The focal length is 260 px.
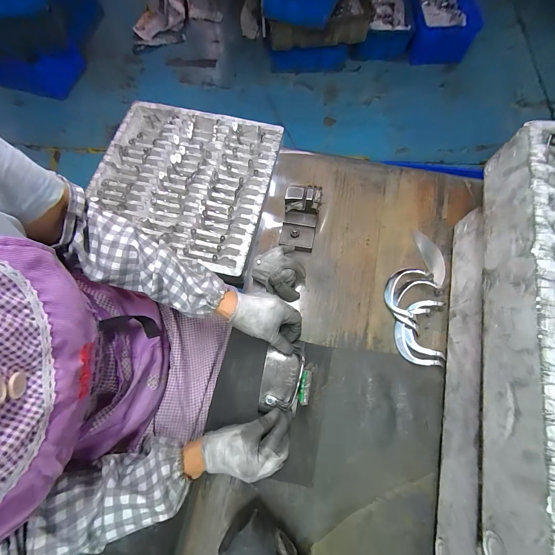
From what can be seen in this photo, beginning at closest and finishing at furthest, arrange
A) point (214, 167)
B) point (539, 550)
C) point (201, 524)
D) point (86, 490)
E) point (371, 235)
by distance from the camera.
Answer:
1. point (539, 550)
2. point (86, 490)
3. point (201, 524)
4. point (371, 235)
5. point (214, 167)

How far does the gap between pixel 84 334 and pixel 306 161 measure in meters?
0.51

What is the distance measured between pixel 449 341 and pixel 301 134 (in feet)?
5.26

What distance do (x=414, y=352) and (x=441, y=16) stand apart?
2.58m

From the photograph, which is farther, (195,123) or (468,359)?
(195,123)

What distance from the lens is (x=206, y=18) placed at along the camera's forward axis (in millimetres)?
1867

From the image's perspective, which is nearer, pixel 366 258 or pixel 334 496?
pixel 334 496

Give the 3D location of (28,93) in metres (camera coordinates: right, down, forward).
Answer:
(-1.591, -1.173, 1.701)

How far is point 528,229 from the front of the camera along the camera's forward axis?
1.037 ft

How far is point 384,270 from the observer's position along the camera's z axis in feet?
1.61

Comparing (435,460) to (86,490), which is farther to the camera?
(435,460)

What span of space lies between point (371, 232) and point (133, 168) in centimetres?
78.9

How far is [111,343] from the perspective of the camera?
0.38 m

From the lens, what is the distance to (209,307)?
37.0 cm

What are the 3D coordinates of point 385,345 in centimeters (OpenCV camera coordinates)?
(18.6, 11.8, 45.0)

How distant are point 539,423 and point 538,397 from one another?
0.02m

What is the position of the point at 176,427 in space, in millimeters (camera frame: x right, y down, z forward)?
(-177, 263, 453)

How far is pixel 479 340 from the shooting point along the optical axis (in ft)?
1.19

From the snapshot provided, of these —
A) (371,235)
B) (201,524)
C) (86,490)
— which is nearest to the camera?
(86,490)

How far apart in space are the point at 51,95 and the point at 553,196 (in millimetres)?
2507

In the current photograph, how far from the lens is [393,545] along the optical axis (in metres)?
0.36

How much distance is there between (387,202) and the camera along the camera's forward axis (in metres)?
0.54

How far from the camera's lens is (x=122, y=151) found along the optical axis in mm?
885
